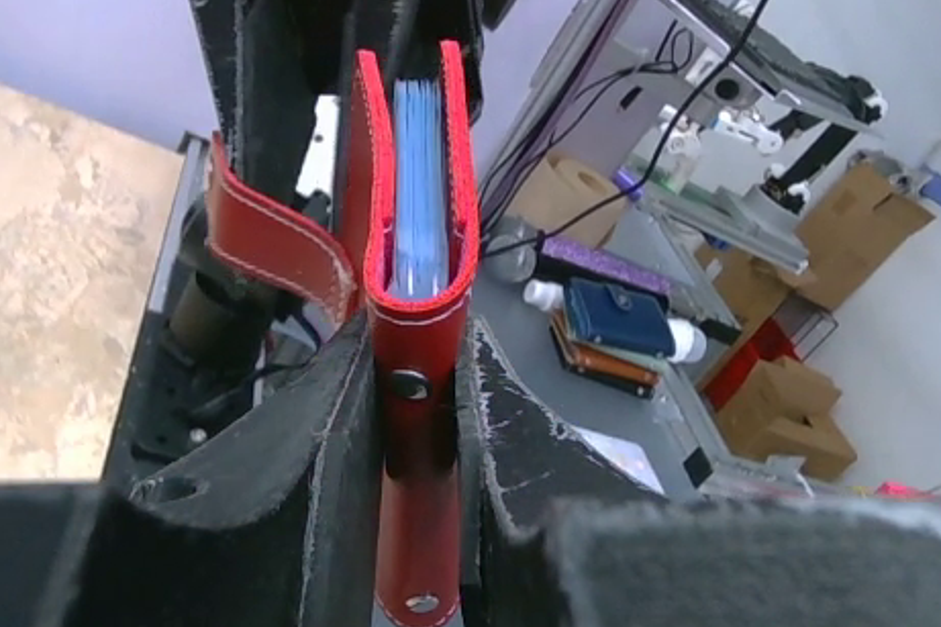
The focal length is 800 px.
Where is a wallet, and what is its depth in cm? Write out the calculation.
Position in the image: (609, 315)
Edge pixels: (566, 307), (668, 327)
Apparent size = sqrt((668 - 566)^2 + (327 - 307)^2) = 104 px
True size: about 10.7 cm
Depth = focal length * true size / apparent size = 800 * 10.7 / 104 = 82.3 cm
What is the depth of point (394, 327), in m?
0.110
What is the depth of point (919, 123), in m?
2.688
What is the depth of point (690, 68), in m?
0.861
